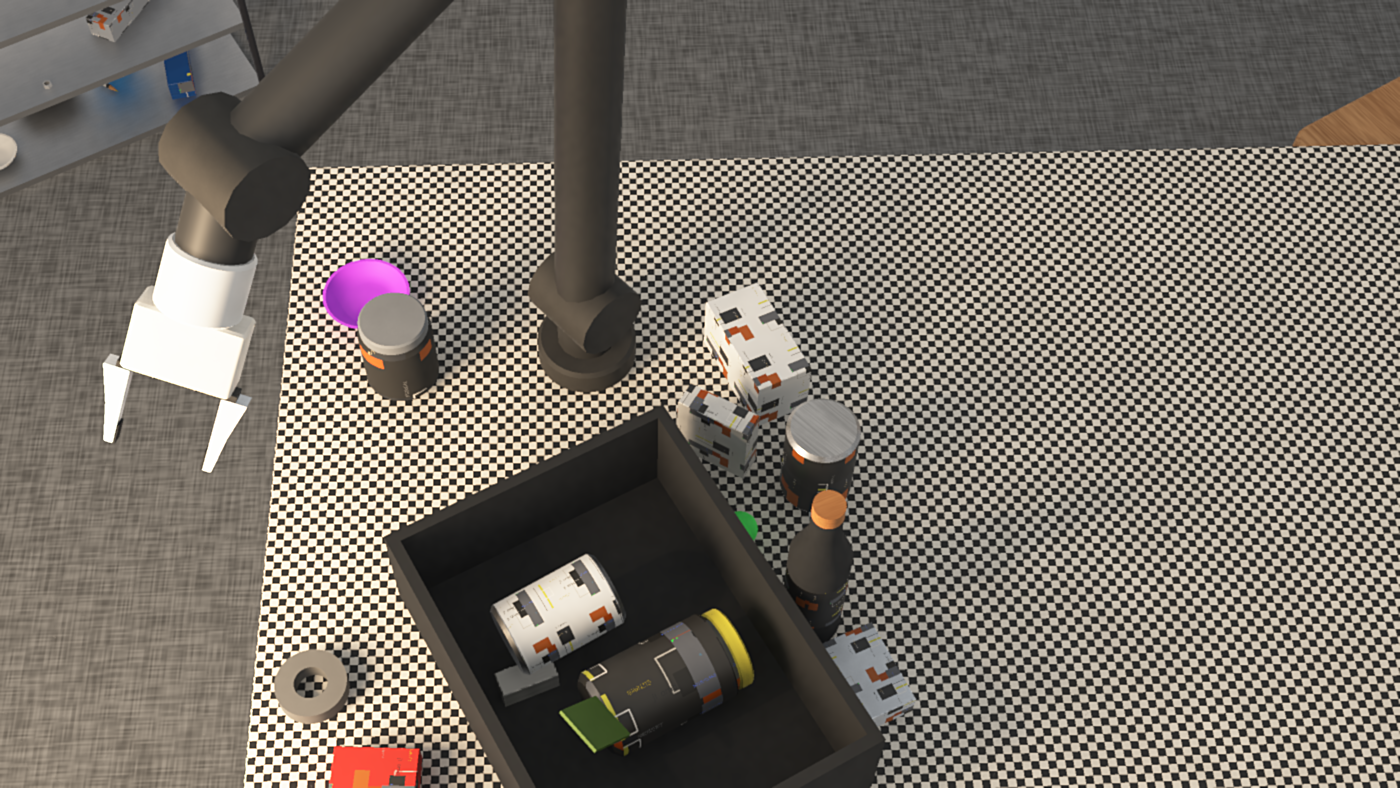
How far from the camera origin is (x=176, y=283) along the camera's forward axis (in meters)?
1.373

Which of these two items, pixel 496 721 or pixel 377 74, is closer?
pixel 377 74

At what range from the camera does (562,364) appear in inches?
73.35

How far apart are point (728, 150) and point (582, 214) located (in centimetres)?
152.8

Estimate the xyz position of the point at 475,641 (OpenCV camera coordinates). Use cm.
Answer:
(-21.9, 24.2, 172.5)

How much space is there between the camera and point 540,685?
1.682m

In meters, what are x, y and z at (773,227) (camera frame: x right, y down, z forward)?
(0.084, -0.190, 2.013)

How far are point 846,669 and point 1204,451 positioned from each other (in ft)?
1.562

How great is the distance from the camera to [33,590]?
2.668 metres

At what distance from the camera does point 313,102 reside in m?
1.332

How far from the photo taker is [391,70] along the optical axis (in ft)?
10.664

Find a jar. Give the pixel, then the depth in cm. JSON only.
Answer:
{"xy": [670, 678], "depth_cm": 161.9}

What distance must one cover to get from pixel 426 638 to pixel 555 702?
5.45 inches

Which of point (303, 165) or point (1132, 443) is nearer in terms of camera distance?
point (303, 165)

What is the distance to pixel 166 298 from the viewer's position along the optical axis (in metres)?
1.381

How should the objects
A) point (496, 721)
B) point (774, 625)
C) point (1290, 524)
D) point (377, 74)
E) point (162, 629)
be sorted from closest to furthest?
point (377, 74) → point (496, 721) → point (774, 625) → point (1290, 524) → point (162, 629)

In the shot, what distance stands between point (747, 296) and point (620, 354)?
148 mm

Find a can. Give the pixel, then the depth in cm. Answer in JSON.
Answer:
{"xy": [818, 451], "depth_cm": 172.6}

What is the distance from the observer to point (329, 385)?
1.883 meters
